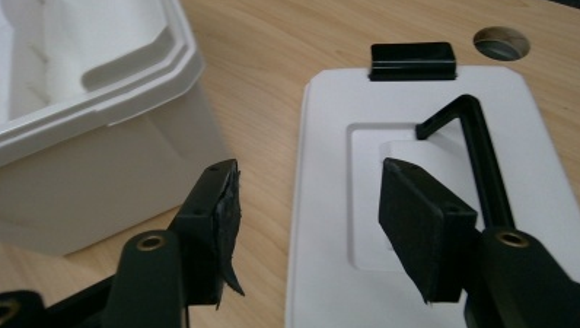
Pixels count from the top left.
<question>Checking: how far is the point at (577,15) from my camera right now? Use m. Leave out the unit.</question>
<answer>0.312</answer>
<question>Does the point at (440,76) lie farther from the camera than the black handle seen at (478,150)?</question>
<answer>Yes.</answer>
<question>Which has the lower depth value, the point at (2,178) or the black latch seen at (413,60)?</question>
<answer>point at (2,178)</answer>
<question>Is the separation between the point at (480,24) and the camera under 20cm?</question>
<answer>No.</answer>
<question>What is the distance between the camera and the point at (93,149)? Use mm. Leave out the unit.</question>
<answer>163</answer>
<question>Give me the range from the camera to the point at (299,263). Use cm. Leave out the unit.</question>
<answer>20.0</answer>
